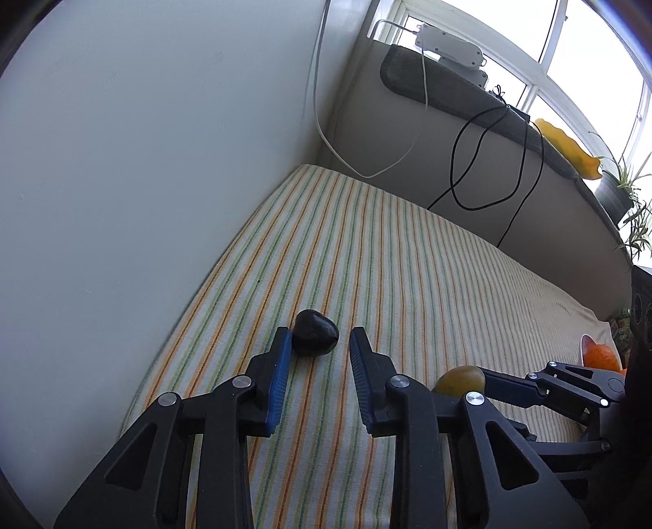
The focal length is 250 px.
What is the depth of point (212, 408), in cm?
6.2
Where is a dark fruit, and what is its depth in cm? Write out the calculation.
Position in the image: (316, 335)
Opposite edges: (292, 329), (337, 340)
Apparent span = sqrt((337 - 292)^2 + (340 - 329)^2) = 46 px
Physical span: about 2.3 cm
Depth = focal length * physical span / apparent span = 250 * 2.3 / 46 = 12.5 cm
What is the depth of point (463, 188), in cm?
35.6
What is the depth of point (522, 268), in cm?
27.5
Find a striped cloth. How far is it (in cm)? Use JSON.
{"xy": [438, 300], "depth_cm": 18.2}
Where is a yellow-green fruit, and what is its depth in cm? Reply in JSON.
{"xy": [456, 383], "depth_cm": 11.6}
